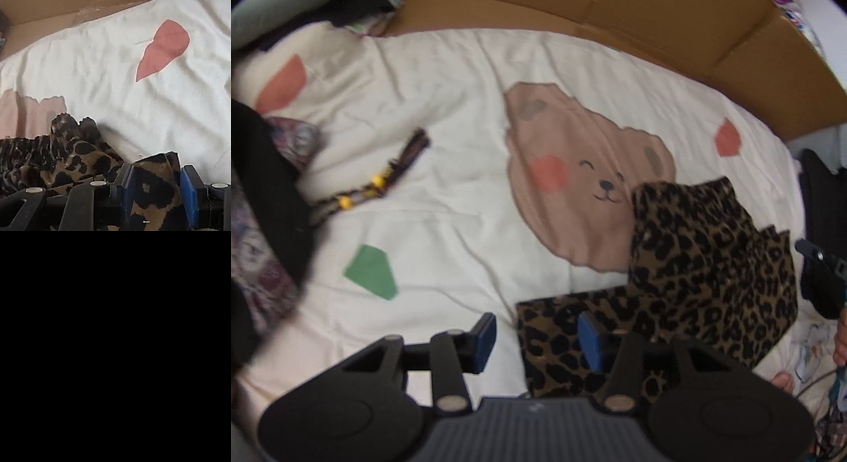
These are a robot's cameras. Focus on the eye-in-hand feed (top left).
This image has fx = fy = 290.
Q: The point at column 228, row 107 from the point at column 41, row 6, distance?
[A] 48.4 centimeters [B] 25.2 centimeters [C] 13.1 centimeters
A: [A] 48.4 centimeters
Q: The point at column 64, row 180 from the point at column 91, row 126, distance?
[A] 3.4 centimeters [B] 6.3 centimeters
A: [B] 6.3 centimeters
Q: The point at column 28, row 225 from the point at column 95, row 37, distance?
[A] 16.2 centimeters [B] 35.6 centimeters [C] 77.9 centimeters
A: [B] 35.6 centimeters
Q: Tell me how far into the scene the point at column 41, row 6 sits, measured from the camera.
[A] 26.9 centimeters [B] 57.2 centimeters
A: [B] 57.2 centimeters
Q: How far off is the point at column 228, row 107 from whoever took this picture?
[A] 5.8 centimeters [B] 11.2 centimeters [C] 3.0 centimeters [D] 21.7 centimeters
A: [D] 21.7 centimeters
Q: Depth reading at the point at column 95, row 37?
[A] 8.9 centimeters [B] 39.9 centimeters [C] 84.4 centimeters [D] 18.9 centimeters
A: [B] 39.9 centimeters
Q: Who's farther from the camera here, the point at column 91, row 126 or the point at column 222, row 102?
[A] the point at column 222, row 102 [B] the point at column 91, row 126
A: [B] the point at column 91, row 126
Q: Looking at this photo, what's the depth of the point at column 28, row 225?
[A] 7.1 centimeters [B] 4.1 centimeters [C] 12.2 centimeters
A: [A] 7.1 centimeters
